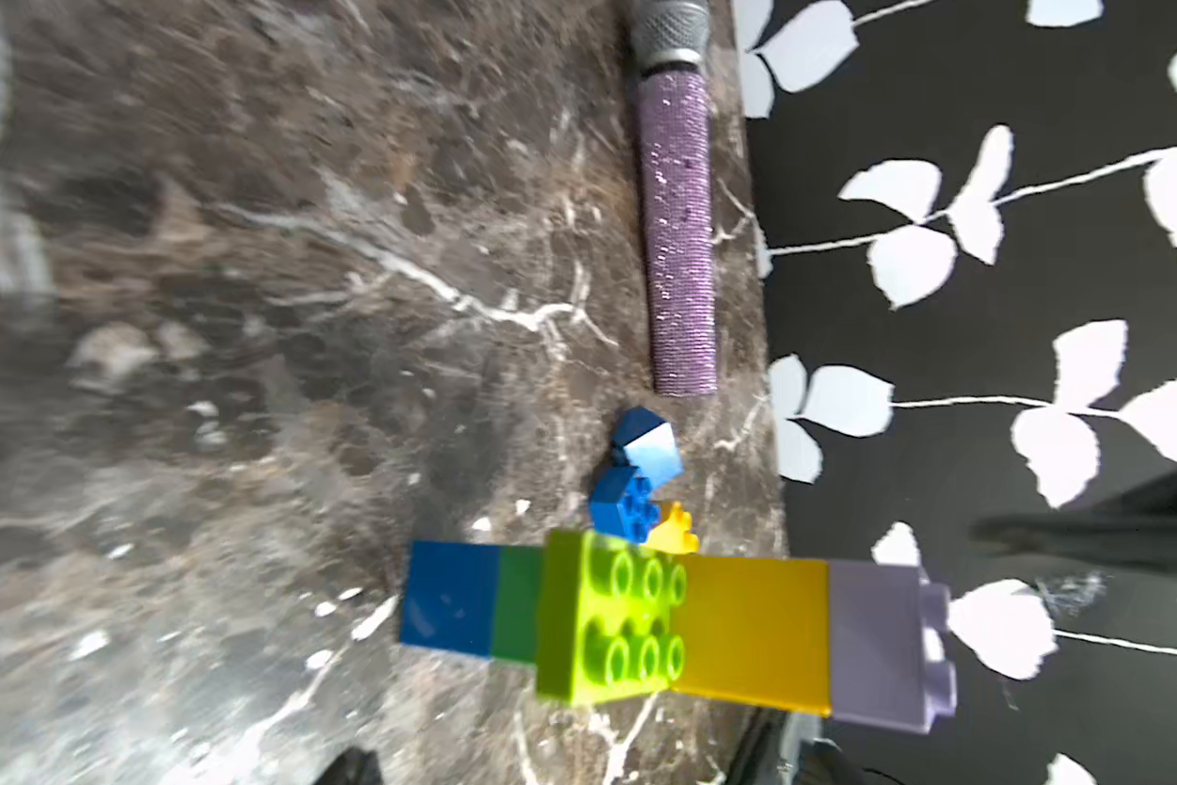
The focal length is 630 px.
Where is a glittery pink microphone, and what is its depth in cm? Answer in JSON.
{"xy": [673, 11], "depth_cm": 37.3}
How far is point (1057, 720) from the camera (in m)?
0.66
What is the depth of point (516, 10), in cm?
29.5
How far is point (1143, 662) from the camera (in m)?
0.62
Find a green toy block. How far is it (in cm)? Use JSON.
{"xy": [616, 587], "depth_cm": 13.4}
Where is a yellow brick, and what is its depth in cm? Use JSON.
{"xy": [755, 611], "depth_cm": 15.2}
